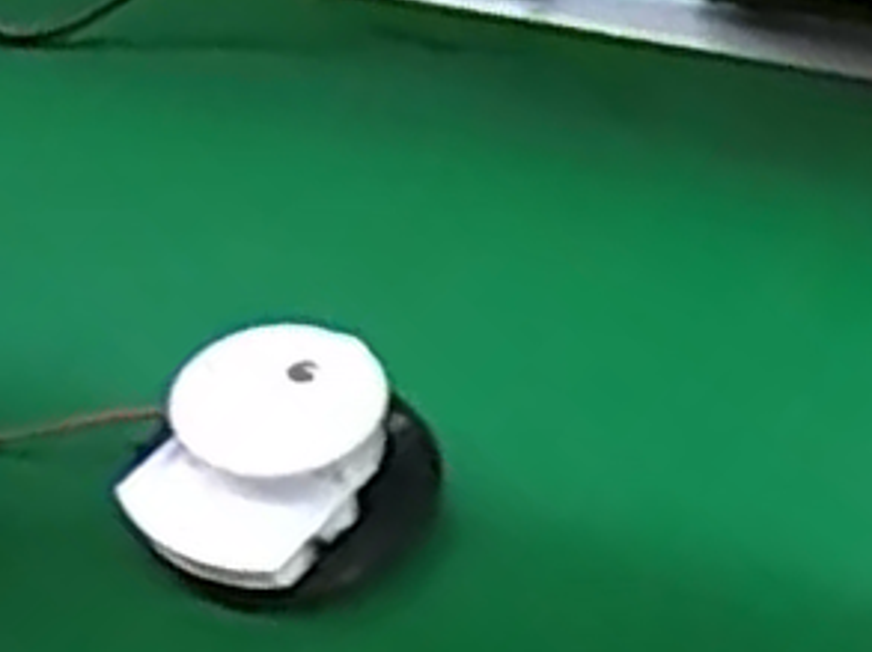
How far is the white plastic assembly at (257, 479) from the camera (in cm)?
58.8
